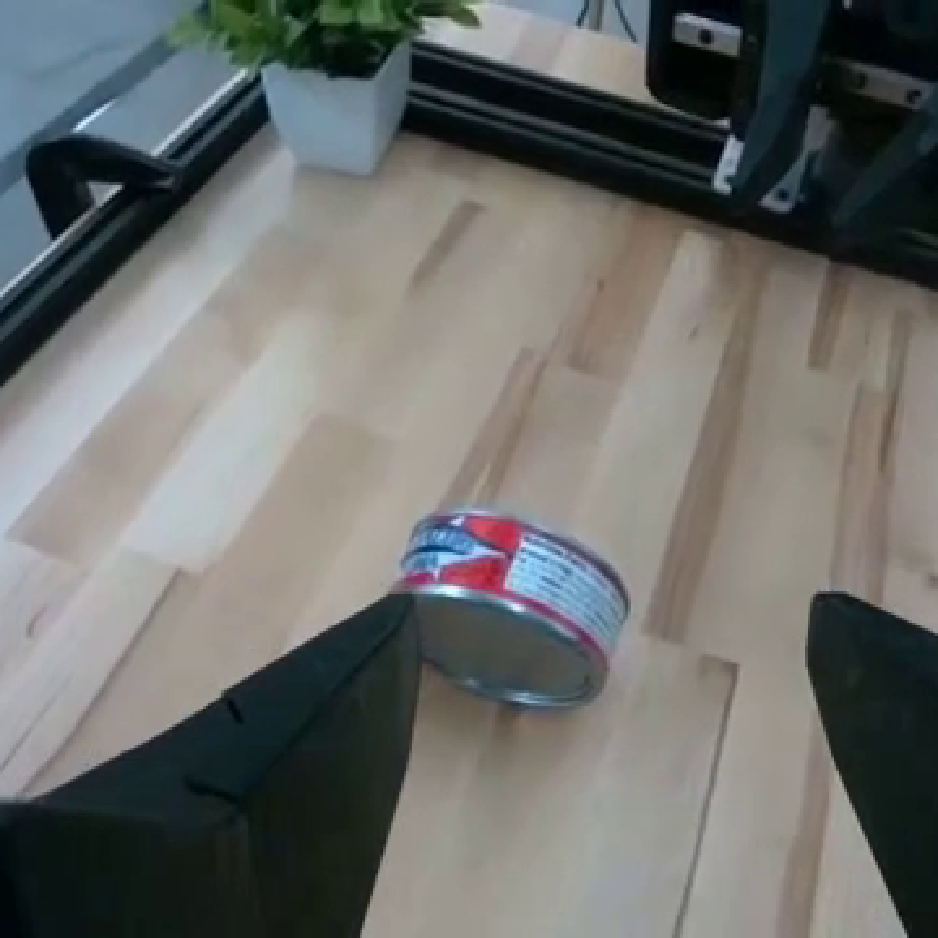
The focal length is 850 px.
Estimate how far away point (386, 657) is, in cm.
8.8
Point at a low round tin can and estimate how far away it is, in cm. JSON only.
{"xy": [522, 597], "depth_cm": 26.9}
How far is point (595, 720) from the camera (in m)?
0.33
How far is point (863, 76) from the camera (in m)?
0.30
